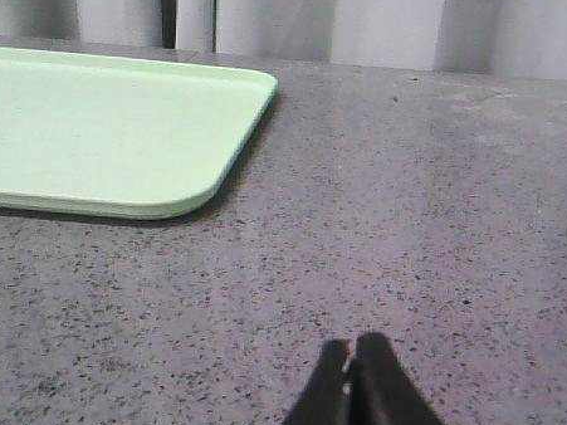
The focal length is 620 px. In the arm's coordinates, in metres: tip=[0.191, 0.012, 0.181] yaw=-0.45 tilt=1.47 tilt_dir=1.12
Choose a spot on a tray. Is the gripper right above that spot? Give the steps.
Tray: pixel (76, 127)
Where the gripper would land: below the picture
Offset right in the picture: about -0.188 m
Offset up in the picture: about 0.309 m
Picture right, in the arm's axes = (cos(yaw), sin(yaw)) = (cos(-0.45), sin(-0.45)) = (0.900, -0.435)
Picture up, in the arm's axes = (-sin(yaw), cos(yaw)) = (0.435, 0.900)
Move = offset right * picture right + offset up * picture up = -0.188 * (0.900, -0.435) + 0.309 * (0.435, 0.900) = (-0.035, 0.360) m
Target = tip + move = (0.191, 0.012) + (-0.035, 0.360) = (0.156, 0.372) m
Length of the move = sqrt((-0.035)^2 + 0.360^2) = 0.362 m
Lined up (within 0.02 m)? 0.362 >= 0.02, so no
